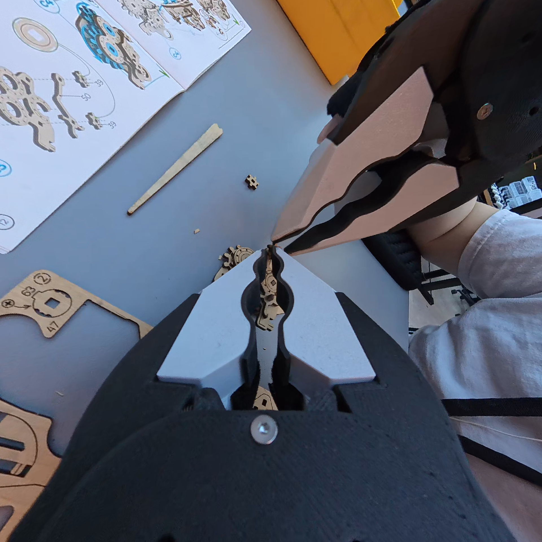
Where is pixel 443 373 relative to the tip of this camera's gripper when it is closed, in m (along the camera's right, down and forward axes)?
(0.206, 0.137, 0.119)

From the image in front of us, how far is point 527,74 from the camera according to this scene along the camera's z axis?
9.1cm

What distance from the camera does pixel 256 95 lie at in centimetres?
22.1

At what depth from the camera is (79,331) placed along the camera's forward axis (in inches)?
3.81

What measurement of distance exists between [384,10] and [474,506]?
17.05 inches

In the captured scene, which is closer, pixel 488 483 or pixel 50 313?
pixel 50 313

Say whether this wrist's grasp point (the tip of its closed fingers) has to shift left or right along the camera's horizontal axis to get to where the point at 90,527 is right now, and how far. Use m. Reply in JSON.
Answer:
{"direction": "left", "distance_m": 0.030}

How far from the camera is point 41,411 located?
0.084 meters

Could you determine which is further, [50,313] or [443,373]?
[443,373]

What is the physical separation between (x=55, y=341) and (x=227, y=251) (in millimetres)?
95

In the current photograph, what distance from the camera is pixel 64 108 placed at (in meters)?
0.111

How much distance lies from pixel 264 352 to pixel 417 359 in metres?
0.265

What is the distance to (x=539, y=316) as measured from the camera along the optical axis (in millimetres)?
244

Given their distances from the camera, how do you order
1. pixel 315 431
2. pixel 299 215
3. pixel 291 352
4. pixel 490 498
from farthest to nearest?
1. pixel 490 498
2. pixel 299 215
3. pixel 291 352
4. pixel 315 431

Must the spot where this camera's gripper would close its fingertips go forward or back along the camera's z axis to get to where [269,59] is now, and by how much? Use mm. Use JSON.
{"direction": "forward", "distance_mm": 101}

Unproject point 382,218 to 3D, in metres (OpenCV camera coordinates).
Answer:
(0.065, -0.030, 0.132)

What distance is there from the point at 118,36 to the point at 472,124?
0.201 metres

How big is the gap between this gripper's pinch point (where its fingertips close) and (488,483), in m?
0.298

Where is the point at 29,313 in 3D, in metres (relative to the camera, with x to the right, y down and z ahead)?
(-0.093, 0.016, 0.087)

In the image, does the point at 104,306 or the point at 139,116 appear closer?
the point at 104,306

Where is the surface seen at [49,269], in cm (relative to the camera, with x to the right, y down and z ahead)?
(-9.3, -0.1, 9.6)

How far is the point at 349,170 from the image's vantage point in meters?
0.114

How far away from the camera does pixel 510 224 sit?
273 mm

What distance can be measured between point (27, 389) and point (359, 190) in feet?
0.624

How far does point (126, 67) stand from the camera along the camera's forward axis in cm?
13.4

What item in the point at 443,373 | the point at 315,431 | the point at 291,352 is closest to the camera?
the point at 315,431

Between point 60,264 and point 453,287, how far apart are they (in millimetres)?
4228
